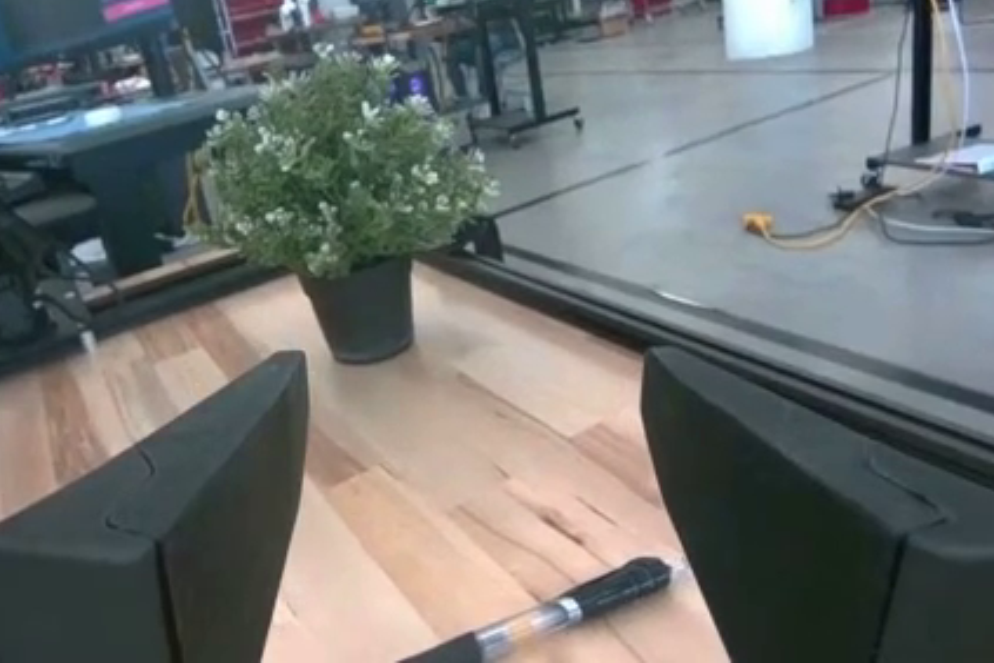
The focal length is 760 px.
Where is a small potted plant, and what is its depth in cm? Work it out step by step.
Location: (348, 189)
Endpoints: (280, 266), (429, 109)
Apparent size = √((429 - 280)² + (266 - 109)²) = 216 px
Actual size ≈ 14.5 cm
Depth = focal length × actual size / apparent size = 760 × 14.5 / 216 = 51.0 cm
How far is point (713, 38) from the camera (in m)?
5.83
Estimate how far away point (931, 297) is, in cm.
219.8
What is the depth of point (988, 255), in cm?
237.5
